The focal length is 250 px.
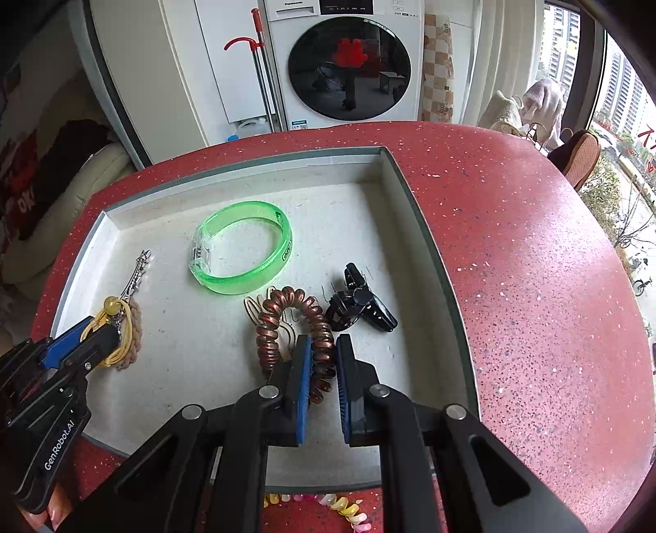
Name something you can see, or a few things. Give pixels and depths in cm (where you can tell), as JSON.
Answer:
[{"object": "brown spiral hair tie", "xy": [287, 311]}, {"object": "shallow grey tray", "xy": [414, 197]}, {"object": "green bangle", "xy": [242, 254]}, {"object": "red table", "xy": [533, 287], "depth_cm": 13.9}]

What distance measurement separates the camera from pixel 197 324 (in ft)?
0.478

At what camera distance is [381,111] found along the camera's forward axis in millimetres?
906

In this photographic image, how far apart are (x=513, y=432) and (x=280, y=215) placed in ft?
0.676

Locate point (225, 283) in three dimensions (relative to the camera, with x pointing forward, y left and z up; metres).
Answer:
(0.143, 0.057, -0.002)

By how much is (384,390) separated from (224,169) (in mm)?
195

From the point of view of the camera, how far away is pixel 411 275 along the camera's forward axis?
0.478ft

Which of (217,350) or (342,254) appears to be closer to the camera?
(217,350)

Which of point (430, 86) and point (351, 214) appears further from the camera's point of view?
point (430, 86)

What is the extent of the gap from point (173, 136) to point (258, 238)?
0.844 metres

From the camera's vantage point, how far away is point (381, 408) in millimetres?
67

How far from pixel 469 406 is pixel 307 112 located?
1.135m

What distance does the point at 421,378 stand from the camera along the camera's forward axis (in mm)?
117

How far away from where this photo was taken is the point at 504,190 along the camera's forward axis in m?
0.194

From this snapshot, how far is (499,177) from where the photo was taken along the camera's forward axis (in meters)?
0.205

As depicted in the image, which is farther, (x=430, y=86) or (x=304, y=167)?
(x=430, y=86)

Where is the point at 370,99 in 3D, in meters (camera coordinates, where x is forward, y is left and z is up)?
(0.855, -0.208, 0.765)

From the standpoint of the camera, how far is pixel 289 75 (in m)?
0.751
